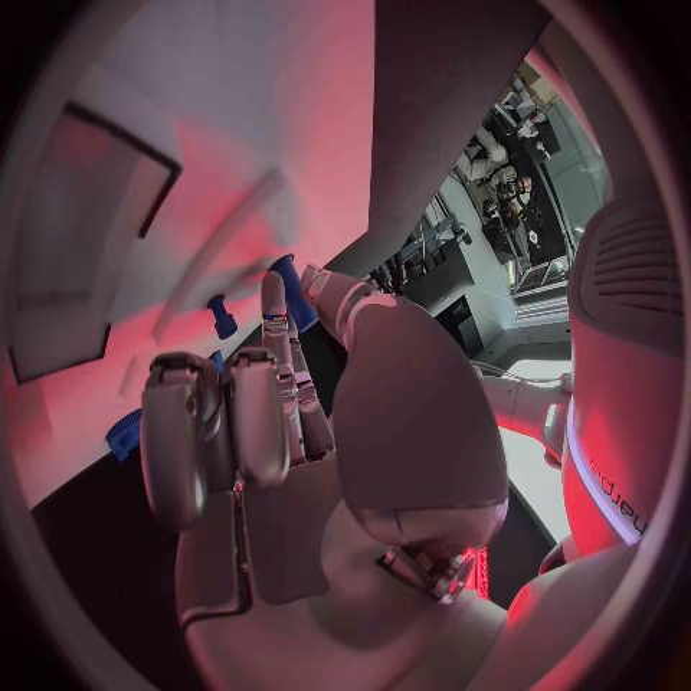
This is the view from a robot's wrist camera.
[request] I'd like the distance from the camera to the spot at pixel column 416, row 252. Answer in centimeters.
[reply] approx. 129.0 cm
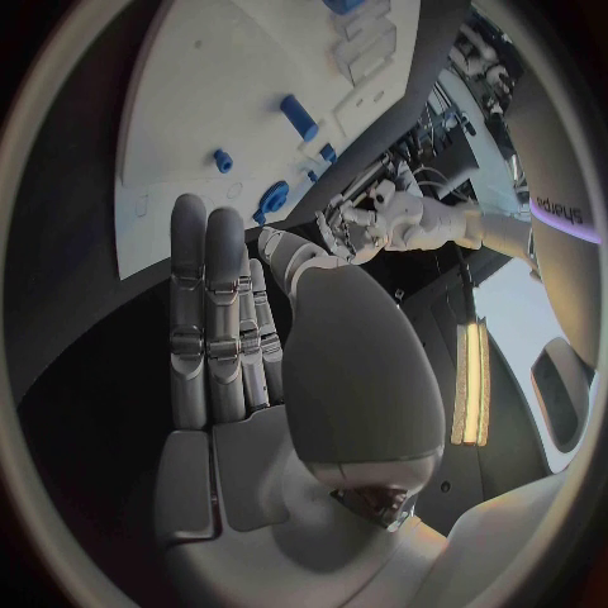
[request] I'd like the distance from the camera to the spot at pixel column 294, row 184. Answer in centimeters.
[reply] approx. 30.8 cm
